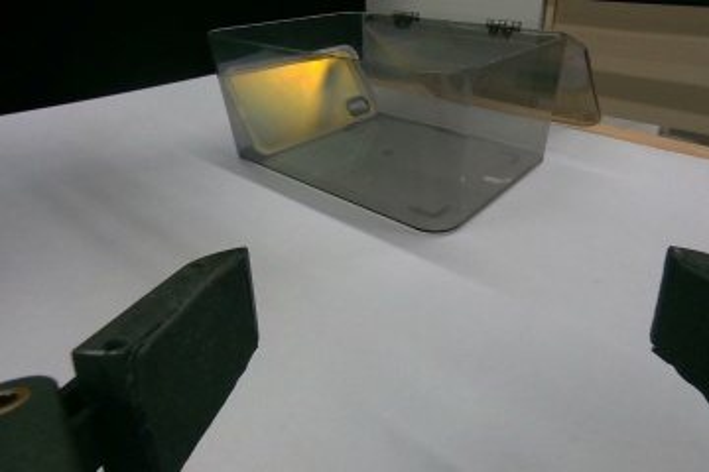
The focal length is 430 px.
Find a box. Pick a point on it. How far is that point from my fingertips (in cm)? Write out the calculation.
Where the fingertips would meet: at (450, 268), depth ≈ 11.2 cm
Box: at (392, 107), depth ≈ 23.6 cm
Forward = object depth - fingertip depth = 23.6 - 11.2 = 12.4 cm
Right of the fingertips ≈ -2.2 cm
Down from the fingertips ≈ -8.0 cm
Straight-line distance = sqrt(forward^2 + right^2 + down^2) = sqrt(12.4^2 + (-2.2)^2 + (-8.0)^2) = 14.9 cm
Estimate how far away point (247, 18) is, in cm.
141.8
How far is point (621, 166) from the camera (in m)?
0.35
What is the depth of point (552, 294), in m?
0.22
